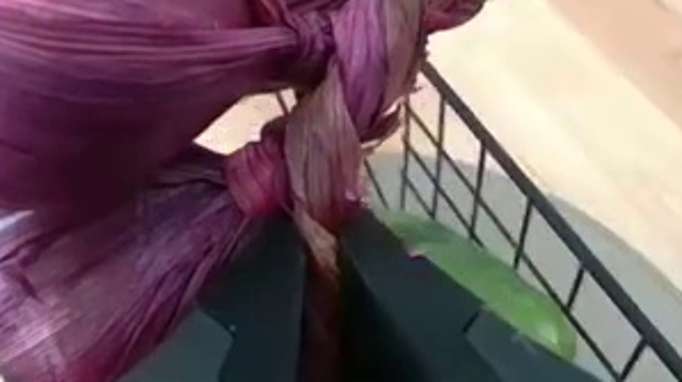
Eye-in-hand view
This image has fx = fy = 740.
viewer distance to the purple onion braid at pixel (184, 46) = 0.092 m
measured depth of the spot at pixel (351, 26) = 0.104 m
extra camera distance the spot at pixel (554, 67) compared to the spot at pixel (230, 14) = 0.355 m
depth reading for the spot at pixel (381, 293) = 0.080 m
